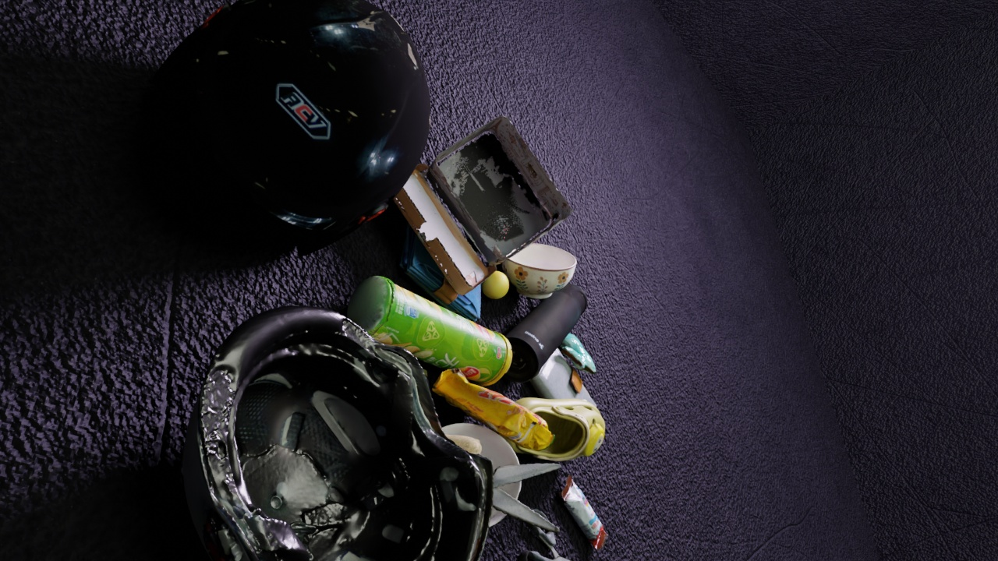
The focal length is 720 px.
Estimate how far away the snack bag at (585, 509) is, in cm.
99.7
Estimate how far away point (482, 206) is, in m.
0.905
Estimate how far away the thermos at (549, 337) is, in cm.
107.2
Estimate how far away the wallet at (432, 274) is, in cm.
94.4
